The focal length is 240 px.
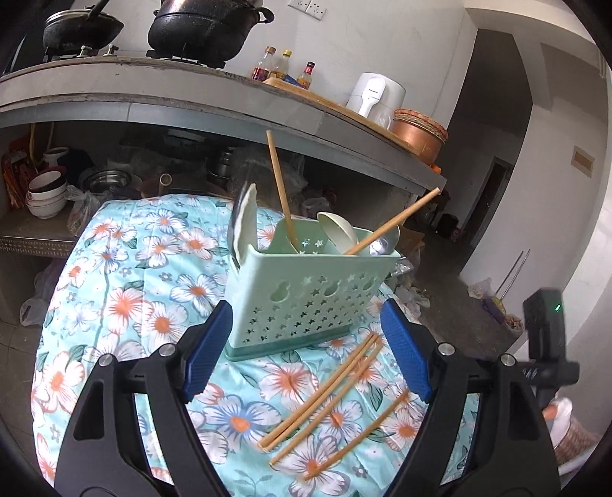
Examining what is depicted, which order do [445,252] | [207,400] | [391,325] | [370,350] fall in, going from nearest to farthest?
1. [391,325]
2. [207,400]
3. [370,350]
4. [445,252]

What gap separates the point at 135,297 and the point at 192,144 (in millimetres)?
654

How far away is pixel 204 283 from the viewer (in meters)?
0.283

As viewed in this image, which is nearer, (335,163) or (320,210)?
(335,163)

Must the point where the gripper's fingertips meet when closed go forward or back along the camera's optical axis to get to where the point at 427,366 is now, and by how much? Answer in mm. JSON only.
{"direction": "back", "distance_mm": 65}

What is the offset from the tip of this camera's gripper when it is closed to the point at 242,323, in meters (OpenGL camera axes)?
(-0.058, -0.038, -0.067)

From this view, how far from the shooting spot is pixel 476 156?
3.683 meters

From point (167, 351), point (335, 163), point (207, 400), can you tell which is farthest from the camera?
point (335, 163)

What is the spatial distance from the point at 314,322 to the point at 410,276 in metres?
1.556

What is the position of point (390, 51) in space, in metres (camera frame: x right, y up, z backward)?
(0.462, 1.065, -0.916)

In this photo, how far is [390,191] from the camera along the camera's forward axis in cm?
73.6

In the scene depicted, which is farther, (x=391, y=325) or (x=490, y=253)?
(x=490, y=253)

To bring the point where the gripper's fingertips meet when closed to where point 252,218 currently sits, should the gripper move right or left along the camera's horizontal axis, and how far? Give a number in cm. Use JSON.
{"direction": "left", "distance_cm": 4.7}

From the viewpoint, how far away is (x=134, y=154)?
590 mm

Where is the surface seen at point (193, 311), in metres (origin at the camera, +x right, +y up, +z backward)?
(-0.131, -0.078, -0.240)

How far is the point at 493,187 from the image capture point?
358.7cm

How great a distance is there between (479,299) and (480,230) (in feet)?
8.543

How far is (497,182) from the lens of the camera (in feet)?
11.450

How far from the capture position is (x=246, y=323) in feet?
0.654

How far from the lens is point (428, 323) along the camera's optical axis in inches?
53.11

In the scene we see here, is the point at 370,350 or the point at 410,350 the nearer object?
the point at 410,350

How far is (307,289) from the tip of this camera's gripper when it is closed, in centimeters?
8.1

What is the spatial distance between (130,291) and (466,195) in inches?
206.89

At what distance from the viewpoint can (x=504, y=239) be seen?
75.82 inches

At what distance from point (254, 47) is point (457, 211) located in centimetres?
486.5

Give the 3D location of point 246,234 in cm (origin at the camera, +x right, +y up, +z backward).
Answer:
(-5.0, 0.7, -18.8)

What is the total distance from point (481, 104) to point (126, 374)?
17.731 feet
